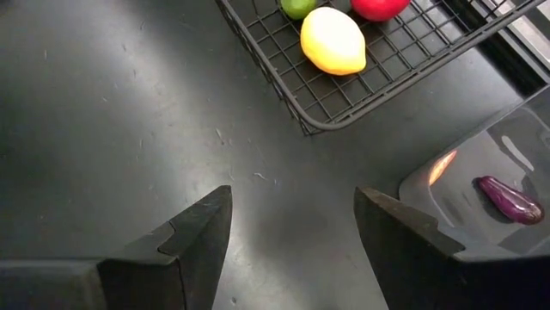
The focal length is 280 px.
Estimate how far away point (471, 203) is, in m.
0.285
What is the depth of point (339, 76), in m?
0.325
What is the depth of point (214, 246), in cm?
8.3
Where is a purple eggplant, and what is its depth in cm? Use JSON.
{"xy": [509, 200], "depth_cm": 26.9}
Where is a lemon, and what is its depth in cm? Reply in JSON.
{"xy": [334, 40], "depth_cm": 27.8}
